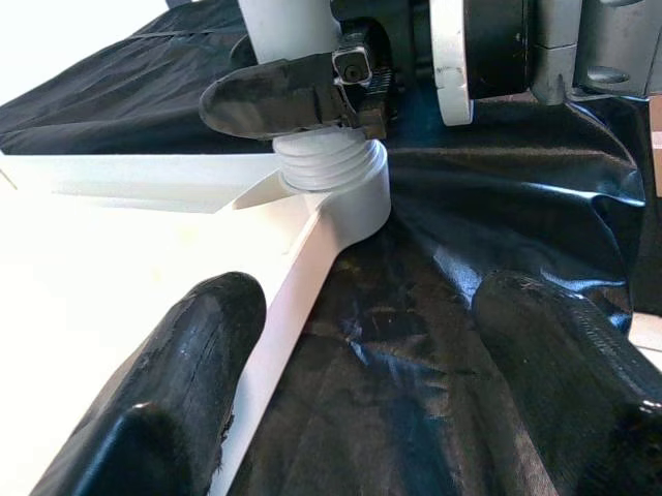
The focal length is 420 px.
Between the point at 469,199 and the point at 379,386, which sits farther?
the point at 469,199

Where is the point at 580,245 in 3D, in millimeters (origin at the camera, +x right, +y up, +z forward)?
(109, 1, 185)

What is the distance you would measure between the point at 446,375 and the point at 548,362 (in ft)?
0.253

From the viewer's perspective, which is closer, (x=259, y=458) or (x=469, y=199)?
(x=259, y=458)

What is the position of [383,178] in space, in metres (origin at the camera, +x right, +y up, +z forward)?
(0.022, 0.033, 0.196)

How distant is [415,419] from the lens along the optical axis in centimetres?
13.8

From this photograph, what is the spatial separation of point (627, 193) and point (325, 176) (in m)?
0.149

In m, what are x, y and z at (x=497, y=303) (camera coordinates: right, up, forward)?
(0.035, -0.012, 0.090)

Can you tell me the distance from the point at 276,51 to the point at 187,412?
13.4 centimetres

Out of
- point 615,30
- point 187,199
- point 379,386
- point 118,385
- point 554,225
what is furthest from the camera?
point 187,199

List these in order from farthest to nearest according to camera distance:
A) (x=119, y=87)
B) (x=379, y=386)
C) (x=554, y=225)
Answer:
(x=119, y=87) → (x=554, y=225) → (x=379, y=386)

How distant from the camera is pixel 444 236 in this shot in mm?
200

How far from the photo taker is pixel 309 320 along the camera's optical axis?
0.180 m

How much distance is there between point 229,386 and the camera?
0.079 metres

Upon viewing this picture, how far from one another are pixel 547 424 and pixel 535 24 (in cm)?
10.5

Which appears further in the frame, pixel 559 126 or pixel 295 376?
pixel 559 126

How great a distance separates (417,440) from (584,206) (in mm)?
138

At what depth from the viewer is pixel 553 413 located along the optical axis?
70 mm

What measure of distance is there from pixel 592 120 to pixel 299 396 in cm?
21.5

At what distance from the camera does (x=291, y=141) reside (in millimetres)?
172

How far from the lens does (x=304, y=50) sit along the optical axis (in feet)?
0.490

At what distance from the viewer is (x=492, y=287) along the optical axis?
9.2 cm

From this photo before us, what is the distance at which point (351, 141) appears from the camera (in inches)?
6.83
